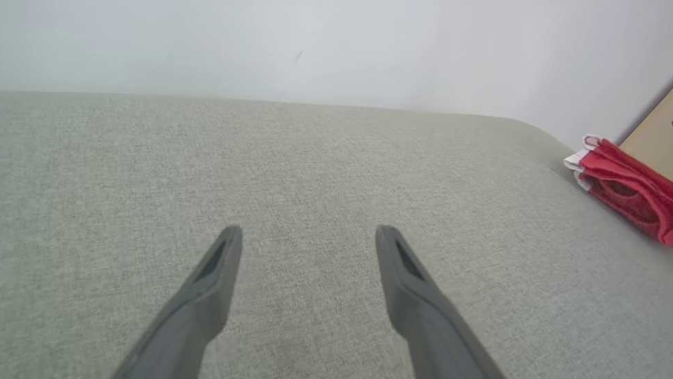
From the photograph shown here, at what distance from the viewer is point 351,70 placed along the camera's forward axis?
0.53 metres

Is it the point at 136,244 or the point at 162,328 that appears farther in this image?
the point at 136,244

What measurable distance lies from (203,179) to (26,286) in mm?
101

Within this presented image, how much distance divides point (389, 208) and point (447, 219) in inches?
1.77

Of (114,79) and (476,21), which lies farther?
(476,21)

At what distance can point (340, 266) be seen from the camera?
17.7 cm

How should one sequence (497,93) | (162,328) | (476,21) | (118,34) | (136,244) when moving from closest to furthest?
(162,328), (136,244), (118,34), (476,21), (497,93)

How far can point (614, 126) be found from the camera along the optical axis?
110.9 cm

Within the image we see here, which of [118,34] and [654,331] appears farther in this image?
[118,34]

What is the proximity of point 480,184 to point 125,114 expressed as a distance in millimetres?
294

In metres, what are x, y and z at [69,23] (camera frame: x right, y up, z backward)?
(-0.278, 0.174, -0.323)

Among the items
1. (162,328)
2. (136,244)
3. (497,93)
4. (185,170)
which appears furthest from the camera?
(497,93)

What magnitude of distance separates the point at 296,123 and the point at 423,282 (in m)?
0.25

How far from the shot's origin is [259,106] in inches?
12.71

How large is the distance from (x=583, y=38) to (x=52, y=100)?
94.1 centimetres

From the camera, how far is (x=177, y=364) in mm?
61

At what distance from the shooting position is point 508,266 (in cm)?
22.5

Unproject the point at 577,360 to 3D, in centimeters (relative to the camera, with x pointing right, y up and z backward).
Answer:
(13.0, -9.3, -18.6)

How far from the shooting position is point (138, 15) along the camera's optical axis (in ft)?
1.15

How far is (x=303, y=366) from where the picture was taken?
131 millimetres

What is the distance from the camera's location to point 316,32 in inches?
18.36

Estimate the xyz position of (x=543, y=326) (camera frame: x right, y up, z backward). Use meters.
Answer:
(0.117, -0.078, -0.196)

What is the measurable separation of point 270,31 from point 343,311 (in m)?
0.39
